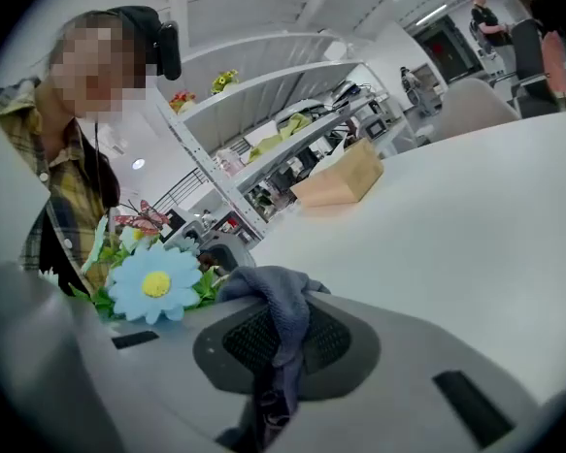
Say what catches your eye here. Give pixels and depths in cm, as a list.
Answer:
- cloth (272, 291): 8.7 cm

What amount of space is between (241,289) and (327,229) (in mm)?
203

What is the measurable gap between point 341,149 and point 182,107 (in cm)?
84.3

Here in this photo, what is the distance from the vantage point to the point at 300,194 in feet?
1.393

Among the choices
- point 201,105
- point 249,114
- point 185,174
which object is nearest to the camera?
point 201,105

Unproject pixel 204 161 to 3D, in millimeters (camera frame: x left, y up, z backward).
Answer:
(357, 289, -583)

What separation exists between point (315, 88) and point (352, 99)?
475 mm

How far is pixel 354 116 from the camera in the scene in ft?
5.206

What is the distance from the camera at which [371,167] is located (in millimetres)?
251

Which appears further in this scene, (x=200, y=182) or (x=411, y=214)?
(x=200, y=182)

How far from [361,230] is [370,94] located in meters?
1.496

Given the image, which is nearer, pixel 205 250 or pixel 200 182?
pixel 205 250

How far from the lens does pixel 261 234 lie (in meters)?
0.691

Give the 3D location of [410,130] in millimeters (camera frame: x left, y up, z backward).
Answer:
(-1466, 1103, -1147)

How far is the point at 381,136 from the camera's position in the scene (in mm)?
1213

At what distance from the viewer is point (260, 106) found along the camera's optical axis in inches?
37.32

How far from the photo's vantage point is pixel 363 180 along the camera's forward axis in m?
0.247

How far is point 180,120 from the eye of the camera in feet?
1.720
